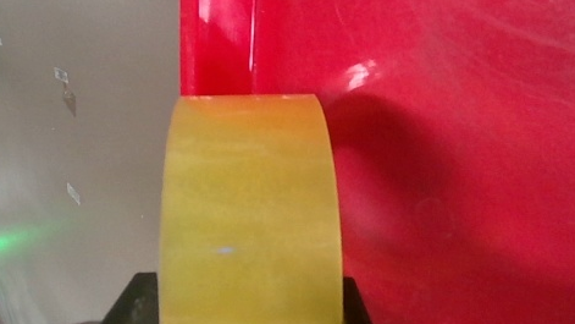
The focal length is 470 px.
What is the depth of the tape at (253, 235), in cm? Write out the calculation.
True size ≈ 4.8 cm
Opposite edges: (160, 253), (341, 253)
Apparent size = 341 − 160 = 181 px
Distance = focal length × true size ÷ apparent size = 470 × 4.8 ÷ 181 = 12.5 cm
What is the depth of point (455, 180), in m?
0.17
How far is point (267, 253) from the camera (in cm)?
12.5
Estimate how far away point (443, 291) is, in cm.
18.6
